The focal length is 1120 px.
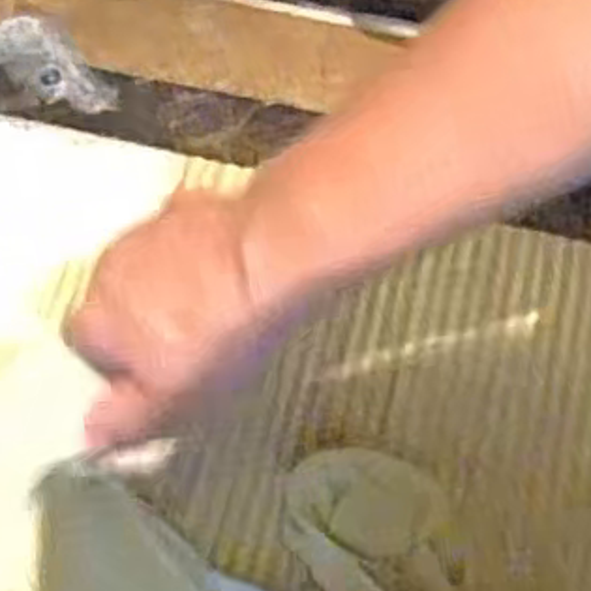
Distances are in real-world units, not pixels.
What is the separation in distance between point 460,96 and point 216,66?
0.927 feet

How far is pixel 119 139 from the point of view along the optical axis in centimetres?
56.5

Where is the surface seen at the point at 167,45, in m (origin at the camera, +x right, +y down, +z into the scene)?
(-0.070, -0.138, 0.610)

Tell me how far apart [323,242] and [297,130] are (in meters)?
0.231

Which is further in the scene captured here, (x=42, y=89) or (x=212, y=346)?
(x=42, y=89)

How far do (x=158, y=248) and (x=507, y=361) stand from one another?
0.182 metres

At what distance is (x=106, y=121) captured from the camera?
0.582 metres

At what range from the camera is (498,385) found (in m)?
0.523

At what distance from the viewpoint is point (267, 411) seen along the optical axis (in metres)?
0.502

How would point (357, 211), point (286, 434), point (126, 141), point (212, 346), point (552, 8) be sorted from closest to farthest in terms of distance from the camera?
point (552, 8) → point (357, 211) → point (212, 346) → point (286, 434) → point (126, 141)

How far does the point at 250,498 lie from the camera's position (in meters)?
0.491

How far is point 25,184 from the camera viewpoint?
550 mm

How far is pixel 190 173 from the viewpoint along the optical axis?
55.9cm

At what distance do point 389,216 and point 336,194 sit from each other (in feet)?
0.062

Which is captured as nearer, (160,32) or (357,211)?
(357,211)

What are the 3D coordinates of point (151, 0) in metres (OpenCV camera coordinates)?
(-0.082, -0.167, 0.623)

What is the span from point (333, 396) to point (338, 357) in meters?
0.025

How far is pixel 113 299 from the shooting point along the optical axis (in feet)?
1.443

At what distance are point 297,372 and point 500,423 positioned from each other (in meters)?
0.094

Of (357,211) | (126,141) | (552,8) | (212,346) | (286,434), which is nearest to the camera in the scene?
(552,8)

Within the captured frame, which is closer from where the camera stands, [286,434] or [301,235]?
[301,235]

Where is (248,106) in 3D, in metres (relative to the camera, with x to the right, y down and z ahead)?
(-0.025, -0.101, 0.594)

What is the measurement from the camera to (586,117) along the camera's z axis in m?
0.326
